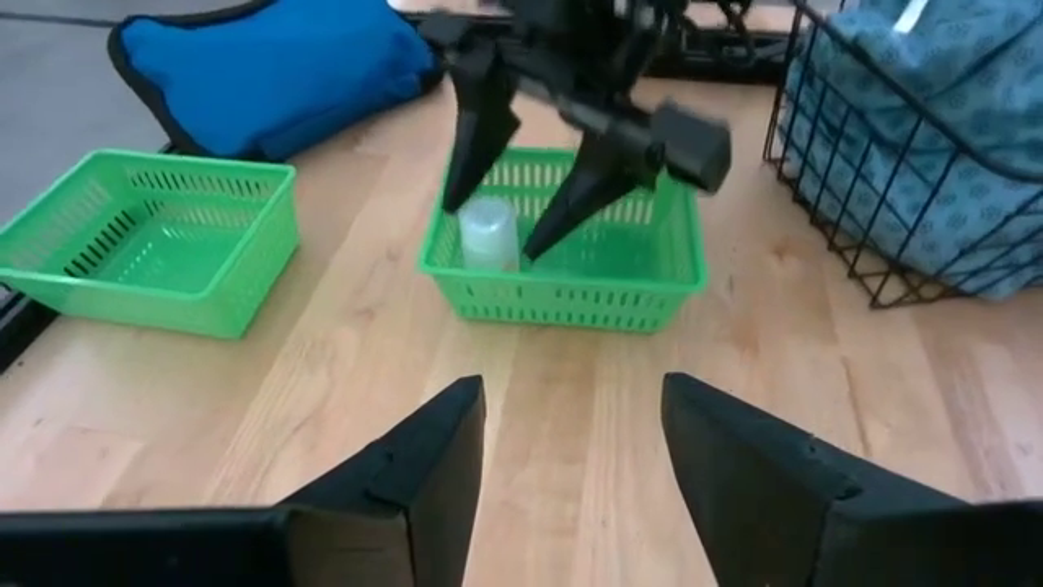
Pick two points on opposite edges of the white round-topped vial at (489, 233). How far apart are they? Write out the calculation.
Actual size ≈ 3.2 cm
Edges: (462, 236), (517, 231)
Size in pixels = √((517 - 462)² + (236 - 231)²) = 55 px
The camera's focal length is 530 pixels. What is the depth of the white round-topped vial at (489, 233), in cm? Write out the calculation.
Distance = focal length × actual size / size in pixels = 530 × 3.2 / 55 = 30.8 cm
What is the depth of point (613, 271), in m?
0.35
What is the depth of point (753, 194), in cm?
39.9
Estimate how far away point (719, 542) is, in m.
0.08
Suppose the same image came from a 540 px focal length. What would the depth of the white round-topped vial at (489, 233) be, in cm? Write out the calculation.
Distance = focal length × actual size / size in pixels = 540 × 3.2 / 55 = 31.4 cm
